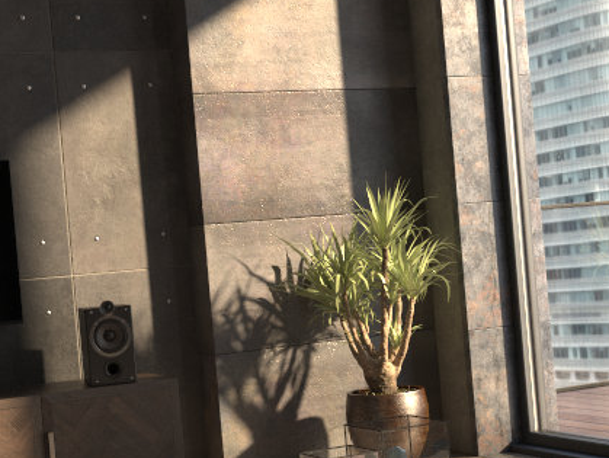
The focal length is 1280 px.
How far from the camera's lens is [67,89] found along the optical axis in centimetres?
583

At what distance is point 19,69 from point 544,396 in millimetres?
2868

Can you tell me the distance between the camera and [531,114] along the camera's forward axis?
606 centimetres

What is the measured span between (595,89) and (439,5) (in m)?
0.91

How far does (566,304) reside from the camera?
19.4 ft

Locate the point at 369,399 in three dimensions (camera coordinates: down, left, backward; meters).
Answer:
(0.76, -0.29, -5.70)

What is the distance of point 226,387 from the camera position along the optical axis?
5.89 meters

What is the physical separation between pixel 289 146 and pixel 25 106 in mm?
1250

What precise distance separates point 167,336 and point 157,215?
1.86ft

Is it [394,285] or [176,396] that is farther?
[394,285]

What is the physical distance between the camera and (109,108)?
19.4ft

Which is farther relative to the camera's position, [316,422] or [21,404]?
[316,422]

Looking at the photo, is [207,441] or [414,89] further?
[414,89]

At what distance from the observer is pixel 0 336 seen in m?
5.63

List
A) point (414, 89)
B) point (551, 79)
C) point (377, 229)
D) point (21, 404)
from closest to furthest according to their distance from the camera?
point (21, 404) → point (377, 229) → point (551, 79) → point (414, 89)

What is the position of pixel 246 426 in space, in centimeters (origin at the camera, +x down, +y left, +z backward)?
(92, 27, -593)

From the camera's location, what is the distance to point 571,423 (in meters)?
5.93

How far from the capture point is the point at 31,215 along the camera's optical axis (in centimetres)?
572

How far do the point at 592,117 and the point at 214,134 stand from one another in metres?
1.69

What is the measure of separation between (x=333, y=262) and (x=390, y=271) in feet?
0.88

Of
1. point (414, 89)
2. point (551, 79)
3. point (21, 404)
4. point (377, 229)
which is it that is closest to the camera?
point (21, 404)

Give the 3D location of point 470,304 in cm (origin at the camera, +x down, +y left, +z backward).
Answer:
(36, -78, -612)

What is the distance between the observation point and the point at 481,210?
6.17 metres
